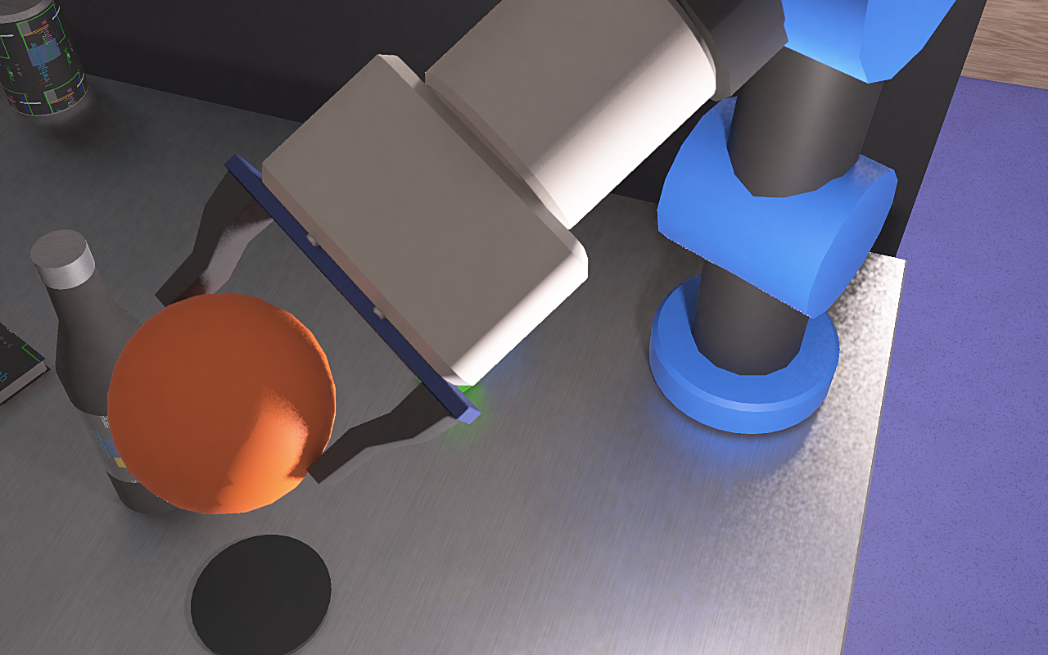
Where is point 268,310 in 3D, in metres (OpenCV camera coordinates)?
(-0.084, -0.005, 0.371)

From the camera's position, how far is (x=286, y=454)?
1.183ft

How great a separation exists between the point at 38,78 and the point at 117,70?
34.3 centimetres

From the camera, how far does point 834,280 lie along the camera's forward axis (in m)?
0.732

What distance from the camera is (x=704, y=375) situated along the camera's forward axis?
820 mm

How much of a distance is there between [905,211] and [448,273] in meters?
0.874

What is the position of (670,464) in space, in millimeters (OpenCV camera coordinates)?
(105, 98, 812)

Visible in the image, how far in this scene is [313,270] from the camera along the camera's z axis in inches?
36.85

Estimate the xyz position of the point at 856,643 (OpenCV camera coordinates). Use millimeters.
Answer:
(451, 430, 1543)

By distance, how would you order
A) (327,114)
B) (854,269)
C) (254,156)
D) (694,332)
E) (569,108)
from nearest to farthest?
(569,108), (327,114), (854,269), (694,332), (254,156)

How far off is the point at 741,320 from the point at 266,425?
48.5 cm

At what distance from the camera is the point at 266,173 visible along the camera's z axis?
1.248 feet

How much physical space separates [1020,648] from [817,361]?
0.939m

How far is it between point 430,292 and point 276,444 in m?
0.068

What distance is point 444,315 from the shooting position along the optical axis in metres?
0.363

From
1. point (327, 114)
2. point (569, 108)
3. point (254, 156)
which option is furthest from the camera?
point (254, 156)

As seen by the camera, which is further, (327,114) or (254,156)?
(254,156)

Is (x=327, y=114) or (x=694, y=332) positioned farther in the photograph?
(x=694, y=332)

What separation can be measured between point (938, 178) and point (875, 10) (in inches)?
76.13

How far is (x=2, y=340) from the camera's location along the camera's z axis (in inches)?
34.22

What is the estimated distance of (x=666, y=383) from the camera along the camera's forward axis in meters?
0.838

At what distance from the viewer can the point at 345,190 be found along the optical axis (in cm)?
37.4

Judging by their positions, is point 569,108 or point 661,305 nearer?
point 569,108
